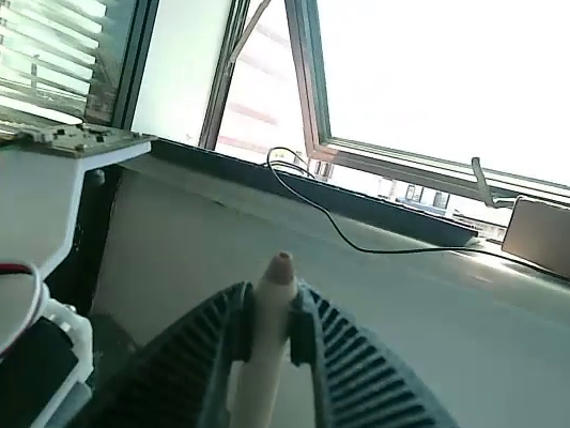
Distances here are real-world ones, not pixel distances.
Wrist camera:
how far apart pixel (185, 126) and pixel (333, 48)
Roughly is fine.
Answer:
349 mm.
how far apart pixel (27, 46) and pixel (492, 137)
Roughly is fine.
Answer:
717 mm.
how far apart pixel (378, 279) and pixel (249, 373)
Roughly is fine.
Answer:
366 mm.
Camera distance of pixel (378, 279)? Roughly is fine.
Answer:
475 mm.
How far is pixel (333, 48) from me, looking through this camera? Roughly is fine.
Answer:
951 mm.
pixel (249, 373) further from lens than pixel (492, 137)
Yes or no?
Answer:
No.
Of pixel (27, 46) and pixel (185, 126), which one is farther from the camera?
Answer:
Pixel (185, 126).
